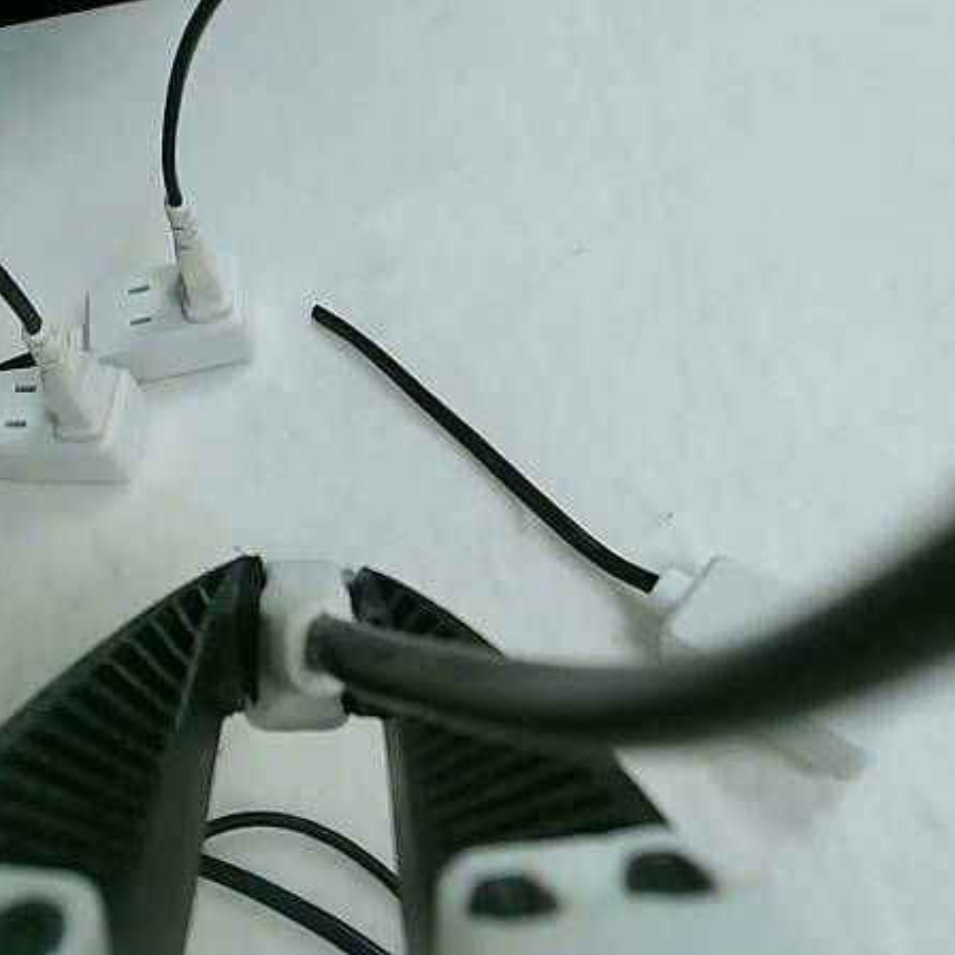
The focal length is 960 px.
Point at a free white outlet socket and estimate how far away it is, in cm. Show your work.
Pixel: (137, 327)
Edge pixels: (152, 267), (175, 373)
Apparent size = sqrt((175 - 152)^2 + (373 - 267)^2) = 108 px
Physical size: about 3.3 cm
Distance from the camera = focal length * physical size / apparent size = 960 * 3.3 / 108 = 29.3 cm
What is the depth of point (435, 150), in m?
0.319
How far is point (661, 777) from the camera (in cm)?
22.0
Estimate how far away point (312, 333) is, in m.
0.293
